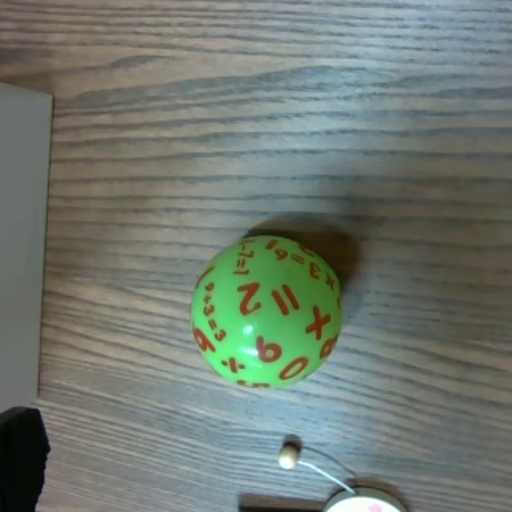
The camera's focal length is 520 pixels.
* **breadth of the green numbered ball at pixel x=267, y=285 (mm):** 61
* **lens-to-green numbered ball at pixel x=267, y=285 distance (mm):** 198
